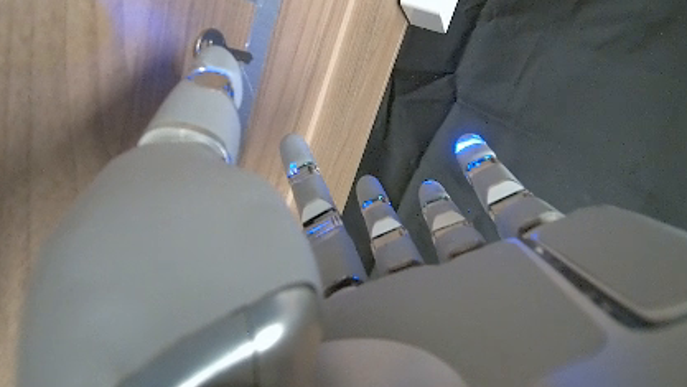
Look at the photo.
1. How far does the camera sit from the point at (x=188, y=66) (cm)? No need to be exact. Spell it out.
Sixteen centimetres.
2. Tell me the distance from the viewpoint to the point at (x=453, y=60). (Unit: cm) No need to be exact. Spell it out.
Forty-nine centimetres.
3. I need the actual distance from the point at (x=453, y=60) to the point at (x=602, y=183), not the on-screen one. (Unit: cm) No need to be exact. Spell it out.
Twenty-three centimetres.
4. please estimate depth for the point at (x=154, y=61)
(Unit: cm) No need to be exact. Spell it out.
Fourteen centimetres.
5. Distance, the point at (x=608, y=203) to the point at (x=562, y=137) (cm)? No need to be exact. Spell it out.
Nine centimetres.
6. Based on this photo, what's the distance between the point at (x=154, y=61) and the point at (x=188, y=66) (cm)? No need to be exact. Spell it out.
Two centimetres.
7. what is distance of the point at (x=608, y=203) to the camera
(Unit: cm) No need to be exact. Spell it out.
Forty-five centimetres.
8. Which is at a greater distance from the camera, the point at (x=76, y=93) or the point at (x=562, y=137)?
The point at (x=562, y=137).
